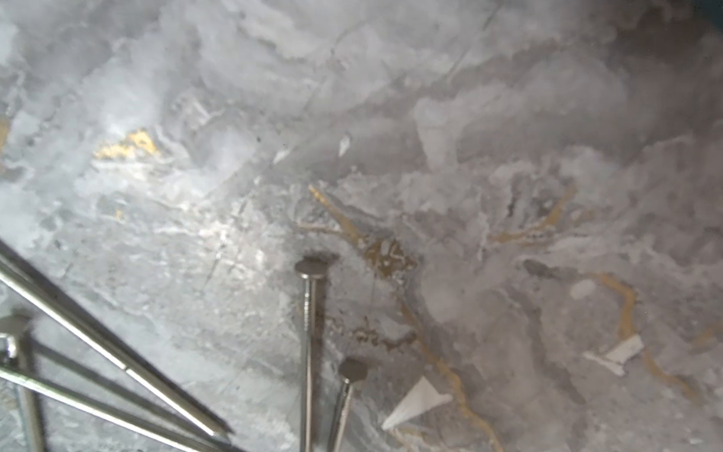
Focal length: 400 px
**Question:** The surface at (558,92) or the surface at (619,417), which one's closer? Tell me briefly.
**Answer:** Should be the surface at (558,92).

**Question:** Let me know the depth of the surface at (304,359). Tell me briefly.
**Answer:** It's about 9.1 cm away.

**Question:** In three-dimensional space, how far apart are the surface at (262,20) and the surface at (709,283)? Tell me briefly.
**Answer:** Somewhere around 10.3 cm.

